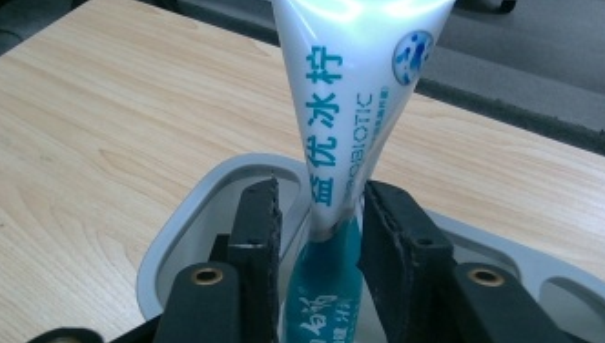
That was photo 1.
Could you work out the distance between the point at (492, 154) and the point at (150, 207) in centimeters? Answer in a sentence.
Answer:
Taking depth into account, the point at (492, 154) and the point at (150, 207) are 26.0 centimeters apart.
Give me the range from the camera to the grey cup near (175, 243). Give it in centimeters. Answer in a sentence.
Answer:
From the viewpoint of this photo, the grey cup near (175, 243) is 13.3 centimeters away.
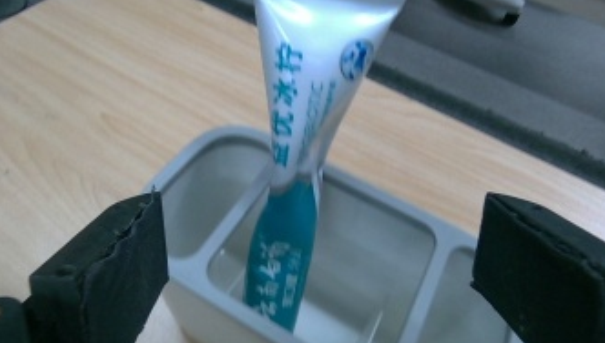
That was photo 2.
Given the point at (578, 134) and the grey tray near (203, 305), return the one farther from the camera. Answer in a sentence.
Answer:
Given the point at (578, 134) and the grey tray near (203, 305), the farther one from the lens is the point at (578, 134).
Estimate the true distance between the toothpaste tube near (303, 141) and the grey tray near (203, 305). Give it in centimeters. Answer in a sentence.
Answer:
The straight-line distance between the toothpaste tube near (303, 141) and the grey tray near (203, 305) is 7.0 centimeters.
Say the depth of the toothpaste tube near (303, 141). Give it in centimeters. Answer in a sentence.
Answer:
The toothpaste tube near (303, 141) sits 13.1 centimeters from the camera.
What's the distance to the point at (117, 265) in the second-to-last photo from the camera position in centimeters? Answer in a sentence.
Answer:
The point at (117, 265) in the second-to-last photo appears at a camera distance of 23.7 centimeters.
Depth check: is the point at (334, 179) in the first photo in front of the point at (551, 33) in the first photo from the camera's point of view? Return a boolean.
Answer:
True
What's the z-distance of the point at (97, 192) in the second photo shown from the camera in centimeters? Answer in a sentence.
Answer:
The point at (97, 192) in the second photo shown appears at a camera distance of 27.7 centimeters.
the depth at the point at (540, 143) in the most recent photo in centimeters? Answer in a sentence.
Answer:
Looking through the camera, the point at (540, 143) in the most recent photo is about 125.5 centimeters away.
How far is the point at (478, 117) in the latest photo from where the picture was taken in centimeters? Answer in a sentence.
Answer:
The point at (478, 117) in the latest photo sits 128.6 centimeters from the camera.
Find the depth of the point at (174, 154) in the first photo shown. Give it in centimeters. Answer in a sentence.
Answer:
From the lens, the point at (174, 154) in the first photo shown is about 29.7 centimeters away.
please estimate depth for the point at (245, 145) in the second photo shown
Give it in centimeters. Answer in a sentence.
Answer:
The depth of the point at (245, 145) in the second photo shown is 18.2 centimeters.
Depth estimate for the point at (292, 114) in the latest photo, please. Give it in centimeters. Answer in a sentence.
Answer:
The point at (292, 114) in the latest photo is at a depth of 12.6 centimeters.
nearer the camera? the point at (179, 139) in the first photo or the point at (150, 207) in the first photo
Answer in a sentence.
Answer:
Checking the point at (179, 139) in the first photo against the point at (150, 207) in the first photo, the one with less depth is the point at (150, 207) in the first photo.
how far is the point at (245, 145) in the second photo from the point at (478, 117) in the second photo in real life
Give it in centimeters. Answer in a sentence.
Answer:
The actual distance between the point at (478, 117) in the second photo and the point at (245, 145) in the second photo is close to 125.9 centimeters.
